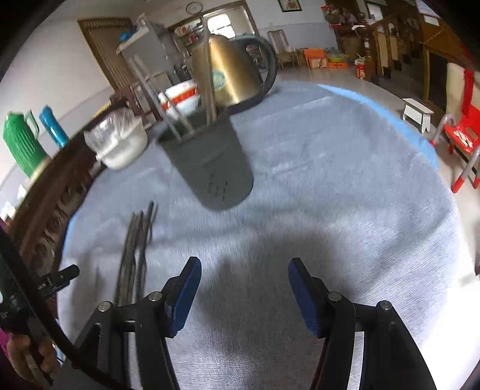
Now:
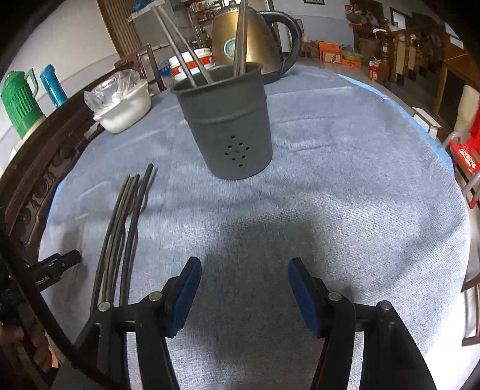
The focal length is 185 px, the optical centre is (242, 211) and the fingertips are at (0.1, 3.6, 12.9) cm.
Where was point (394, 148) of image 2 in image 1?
[372, 153]
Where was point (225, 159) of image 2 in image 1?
[209, 195]
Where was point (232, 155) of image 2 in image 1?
[214, 191]
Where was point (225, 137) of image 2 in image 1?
[206, 176]
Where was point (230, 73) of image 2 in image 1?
[204, 120]
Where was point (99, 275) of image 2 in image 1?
[115, 300]
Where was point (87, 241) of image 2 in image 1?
[103, 272]
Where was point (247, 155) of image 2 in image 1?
[227, 189]
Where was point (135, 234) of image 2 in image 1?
[144, 263]
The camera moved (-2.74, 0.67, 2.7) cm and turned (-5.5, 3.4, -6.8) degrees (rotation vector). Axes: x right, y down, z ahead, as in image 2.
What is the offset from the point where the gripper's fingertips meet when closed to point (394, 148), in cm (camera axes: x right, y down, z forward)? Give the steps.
Same point in image 1: (372, 153)
Lens distortion: too large to triangulate
Estimated depth ≈ 16.6 cm
Right of the camera ≈ 19.5 cm
Down from the camera ≈ -8.1 cm
Offset = (right, down, depth) − fingertips = (19.5, -8.1, 16.6) − (0.1, 3.6, 12.9) = (19.4, -11.7, 3.7) cm
Would the fingertips close on that exact spot? no
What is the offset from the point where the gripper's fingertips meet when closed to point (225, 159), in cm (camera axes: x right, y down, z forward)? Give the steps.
Same point in image 1: (209, 195)
Lens distortion: small
Corrected for the turn = (209, 195) rotated by (5.5, -3.4, 6.8) degrees = (200, 172)
Shift in x = 200 − 225 = -25 px
Pixels from centre = 200 − 242 = -42 px
Depth = (focal length × move right − pixels from centre × move ahead) ÷ shift = (185 × (-2.74) − (-42) × 2.7) ÷ (-25) = (-506.9 − (-113.4)) ÷ (-25) = -393.5 ÷ (-25) = 15.7 cm
Right of the camera = (x − centre x) × depth ÷ focal length = (225 − 242) × 15.7 ÷ 185 = -1.4 cm
Down from the camera = (y − centre y) × depth ÷ focal length = (159 − 211) × 15.7 ÷ 185 = -4.4 cm
Offset = (right, down, depth) − fingertips = (-1.4, -4.4, 15.7) − (0.1, 3.6, 12.9) = (-1.5, -8.0, 2.8) cm
Would the fingertips close on that exact spot? no
